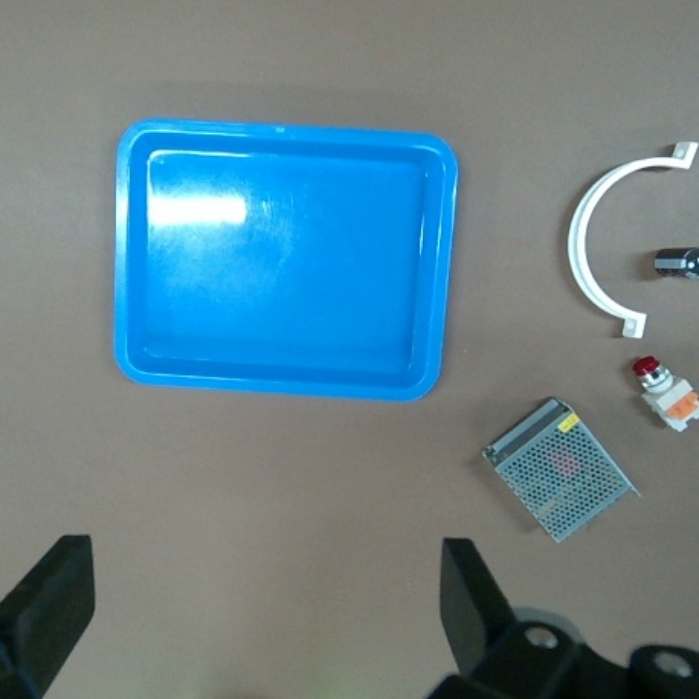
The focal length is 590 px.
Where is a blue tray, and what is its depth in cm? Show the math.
Position in the image: (284, 252)
Edges: (116, 247), (448, 269)
Apparent size = √((448 − 116)² + (269 − 247)²) = 333 px
Real size ≈ 33.3 cm
Distance = focal length × real size ÷ apparent size = 590 × 33.3 ÷ 333 = 59.0 cm
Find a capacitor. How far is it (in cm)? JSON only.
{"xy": [690, 263], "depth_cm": 56.4}
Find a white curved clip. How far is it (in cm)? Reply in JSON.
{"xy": [681, 161], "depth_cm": 57.5}
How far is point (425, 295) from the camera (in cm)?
60.3
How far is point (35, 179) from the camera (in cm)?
60.8
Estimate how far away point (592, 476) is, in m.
0.607
